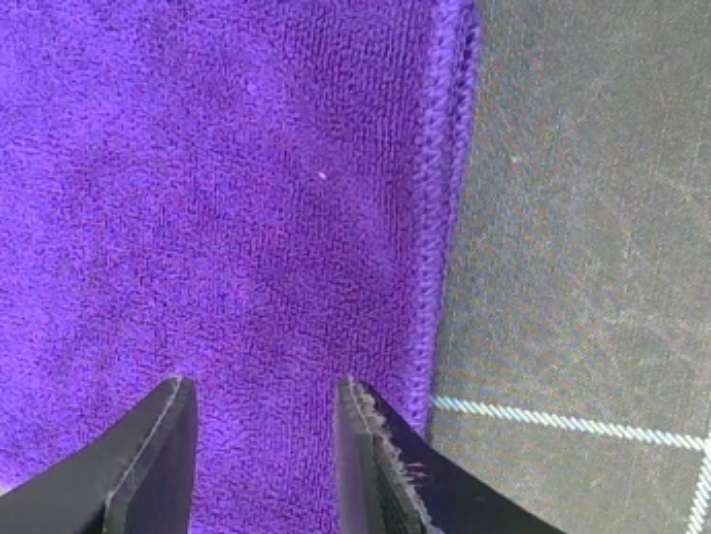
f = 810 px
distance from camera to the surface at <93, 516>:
7.8 cm
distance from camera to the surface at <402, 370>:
18.2 cm
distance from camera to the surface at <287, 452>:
19.1 cm
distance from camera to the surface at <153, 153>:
18.0 cm
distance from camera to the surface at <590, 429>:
18.9 cm
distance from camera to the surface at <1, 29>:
17.8 cm
